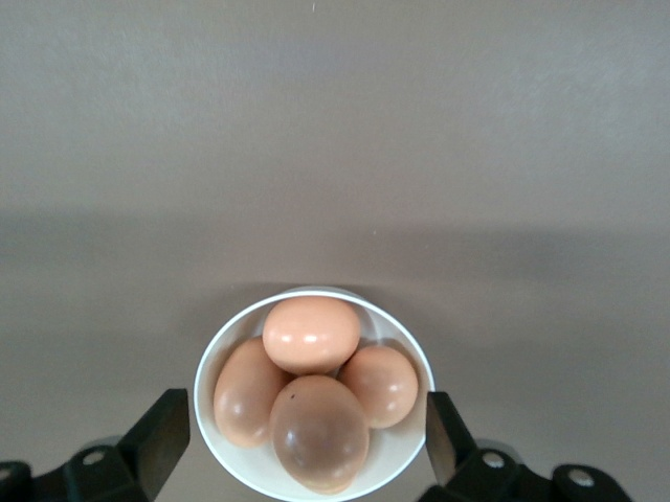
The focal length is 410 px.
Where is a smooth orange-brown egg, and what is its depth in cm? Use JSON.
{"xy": [380, 375], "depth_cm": 19.8}
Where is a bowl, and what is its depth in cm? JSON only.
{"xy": [396, 445], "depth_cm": 21.1}
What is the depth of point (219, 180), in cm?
22.1
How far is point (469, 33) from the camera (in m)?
0.20
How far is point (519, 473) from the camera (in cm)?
10.1
